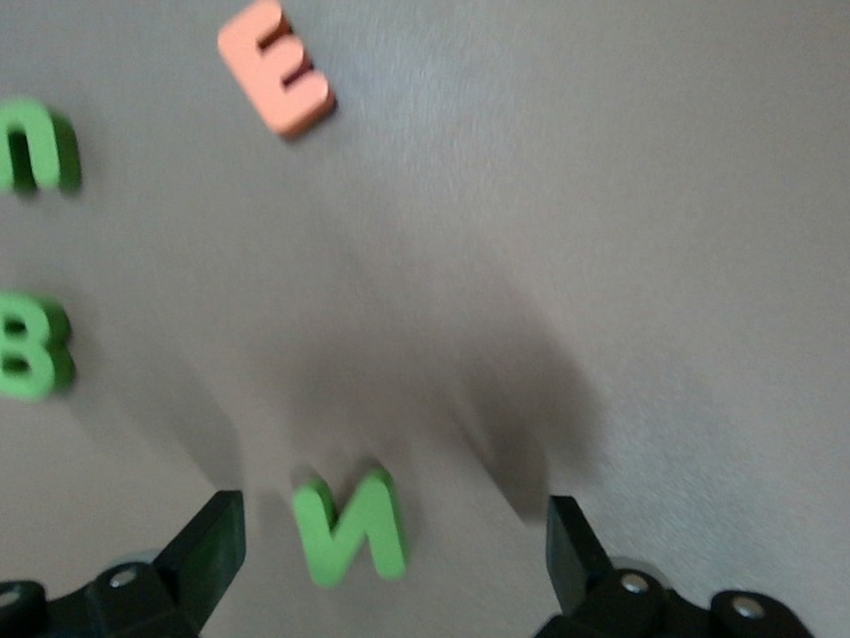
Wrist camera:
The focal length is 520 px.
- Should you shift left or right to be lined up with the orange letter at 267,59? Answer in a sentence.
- With respect to the fingers, the orange letter at 267,59 is located on the left.
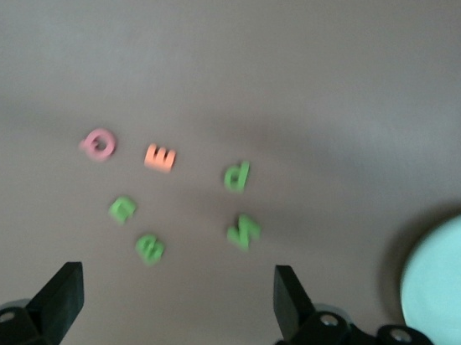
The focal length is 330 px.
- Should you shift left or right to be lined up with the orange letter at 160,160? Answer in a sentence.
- With respect to the fingers, the orange letter at 160,160 is located on the left.
